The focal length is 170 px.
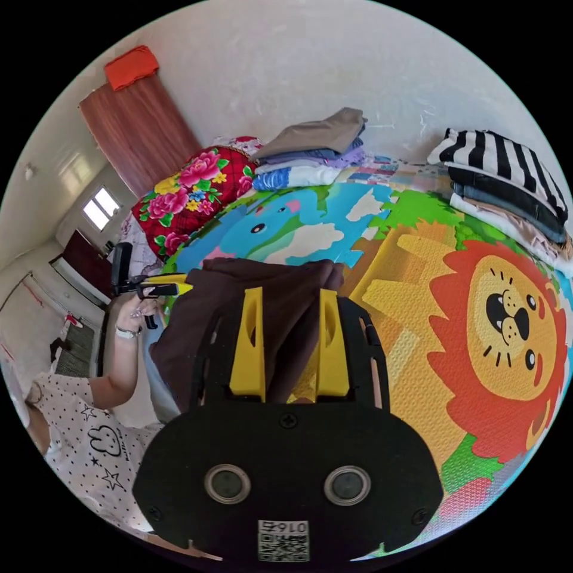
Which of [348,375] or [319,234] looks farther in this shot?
[319,234]

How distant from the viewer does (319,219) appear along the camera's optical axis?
460 mm

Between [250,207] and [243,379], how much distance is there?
801 mm

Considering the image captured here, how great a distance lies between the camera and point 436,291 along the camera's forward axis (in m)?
0.216

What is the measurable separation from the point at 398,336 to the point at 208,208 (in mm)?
970

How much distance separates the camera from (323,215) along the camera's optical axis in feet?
1.519

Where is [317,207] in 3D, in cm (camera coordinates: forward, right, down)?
(50.5, 9.4, -28.0)

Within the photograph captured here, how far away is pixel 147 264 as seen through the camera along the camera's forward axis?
0.666m

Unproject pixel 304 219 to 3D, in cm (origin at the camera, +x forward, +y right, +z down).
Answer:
(48.9, 4.8, -22.7)

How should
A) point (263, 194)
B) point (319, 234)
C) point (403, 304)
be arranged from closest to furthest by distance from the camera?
point (403, 304), point (319, 234), point (263, 194)

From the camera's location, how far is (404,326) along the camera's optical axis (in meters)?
0.213

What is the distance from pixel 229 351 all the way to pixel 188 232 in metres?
0.908

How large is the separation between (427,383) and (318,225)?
42.9 cm

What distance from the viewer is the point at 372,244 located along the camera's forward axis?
1.081 ft

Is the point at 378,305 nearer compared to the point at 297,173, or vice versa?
the point at 378,305

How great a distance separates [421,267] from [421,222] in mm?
155

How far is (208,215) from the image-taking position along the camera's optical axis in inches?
30.97

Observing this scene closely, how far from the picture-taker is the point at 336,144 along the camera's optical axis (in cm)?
44.1

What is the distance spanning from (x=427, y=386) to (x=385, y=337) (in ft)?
0.308

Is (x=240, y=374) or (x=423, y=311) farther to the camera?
(x=423, y=311)

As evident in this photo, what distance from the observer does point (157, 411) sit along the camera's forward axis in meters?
0.421

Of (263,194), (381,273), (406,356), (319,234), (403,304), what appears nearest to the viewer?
(406,356)

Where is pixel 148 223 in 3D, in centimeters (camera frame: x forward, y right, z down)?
(70.0, -78.7, -38.9)
